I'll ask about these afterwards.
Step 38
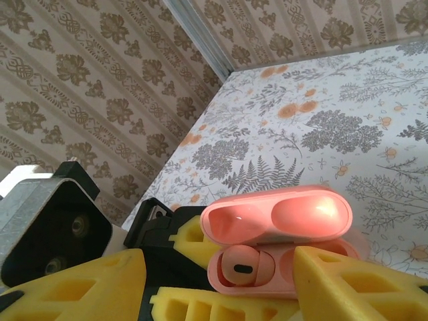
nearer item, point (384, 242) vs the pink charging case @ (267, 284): The pink charging case @ (267, 284).
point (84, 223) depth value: 0.110 m.
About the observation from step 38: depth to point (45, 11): 0.531 m.
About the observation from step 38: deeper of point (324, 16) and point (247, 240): Point (324, 16).
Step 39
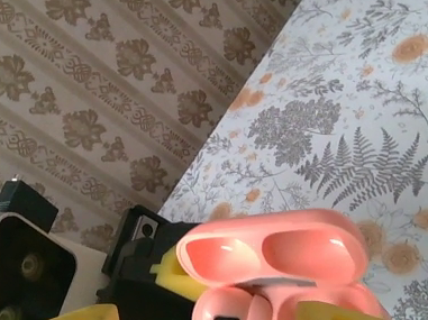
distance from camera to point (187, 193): 0.672 m.
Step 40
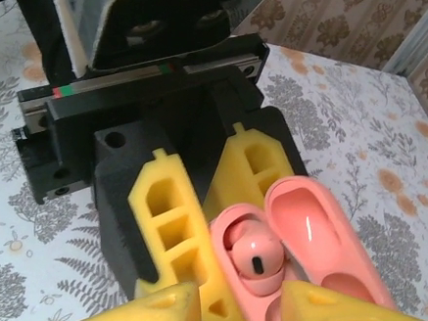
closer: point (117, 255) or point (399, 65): Point (117, 255).
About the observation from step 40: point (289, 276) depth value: 0.117 m.
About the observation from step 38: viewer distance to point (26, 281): 0.084 m.
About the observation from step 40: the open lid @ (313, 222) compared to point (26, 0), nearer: The open lid @ (313, 222).
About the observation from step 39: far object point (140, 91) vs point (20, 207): Point (140, 91).
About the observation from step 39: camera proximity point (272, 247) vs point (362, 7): Point (272, 247).
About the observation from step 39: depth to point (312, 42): 0.657 m.
